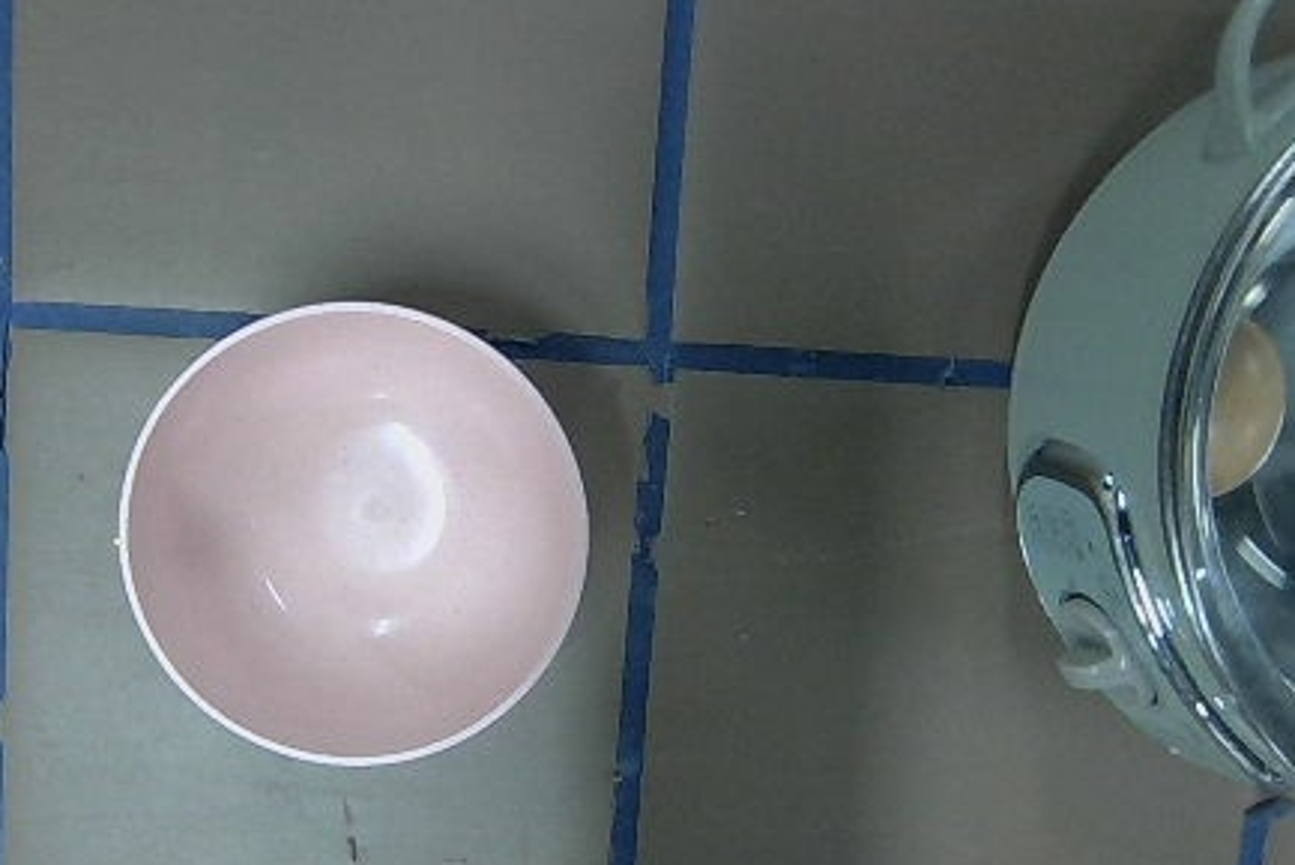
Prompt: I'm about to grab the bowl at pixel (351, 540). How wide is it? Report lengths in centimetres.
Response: About 15.1 cm across.

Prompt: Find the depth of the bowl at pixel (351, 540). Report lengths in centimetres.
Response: About 50.3 cm.

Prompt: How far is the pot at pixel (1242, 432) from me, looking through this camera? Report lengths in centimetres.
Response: Around 43.0 cm.

